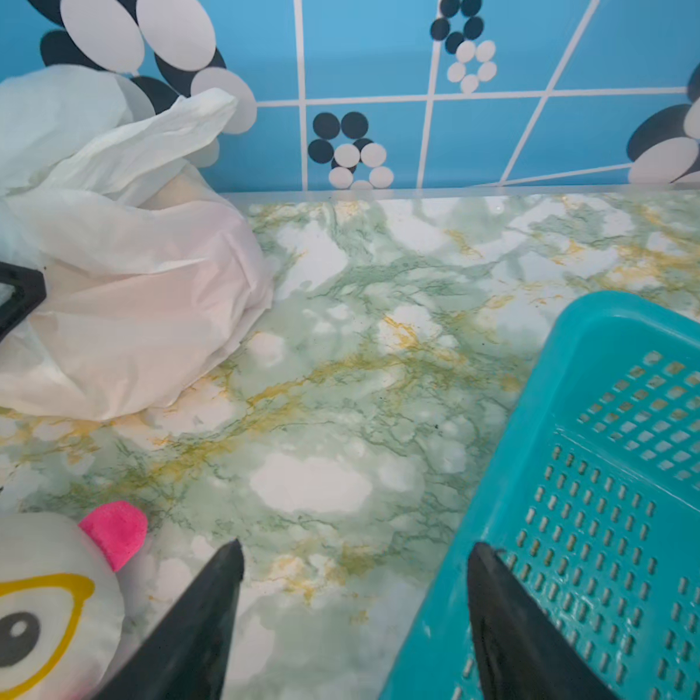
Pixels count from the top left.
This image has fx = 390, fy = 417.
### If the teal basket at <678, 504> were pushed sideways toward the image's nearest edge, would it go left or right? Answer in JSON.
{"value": "right"}

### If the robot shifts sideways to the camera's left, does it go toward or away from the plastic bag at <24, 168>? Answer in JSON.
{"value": "toward"}

